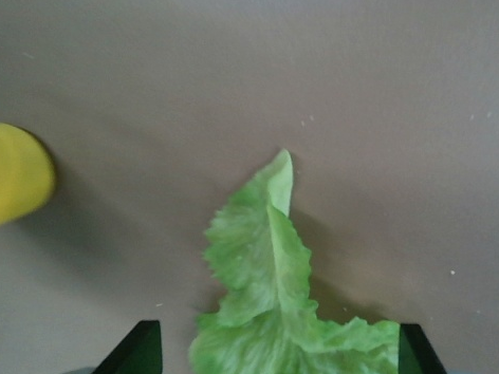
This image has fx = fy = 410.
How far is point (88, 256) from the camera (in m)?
0.220
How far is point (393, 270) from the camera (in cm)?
20.6
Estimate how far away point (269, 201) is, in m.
0.193
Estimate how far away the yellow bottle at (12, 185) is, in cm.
19.8
